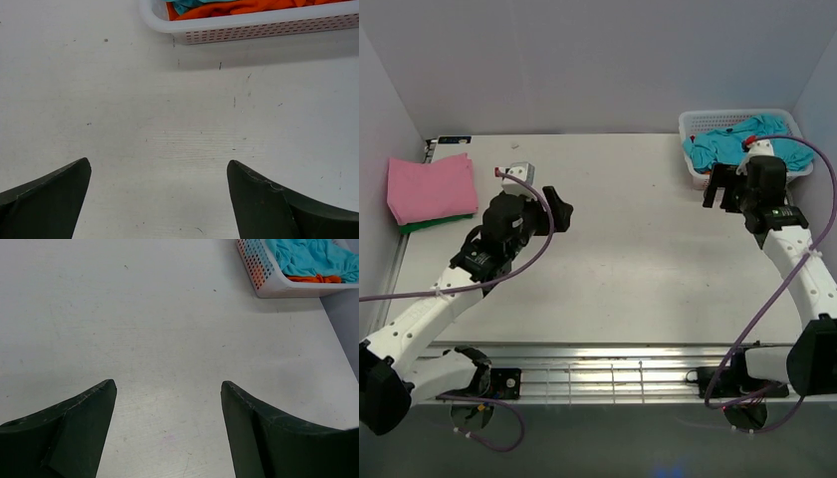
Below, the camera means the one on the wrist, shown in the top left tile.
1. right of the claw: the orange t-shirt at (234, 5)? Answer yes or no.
yes
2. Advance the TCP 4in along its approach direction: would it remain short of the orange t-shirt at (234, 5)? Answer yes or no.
yes
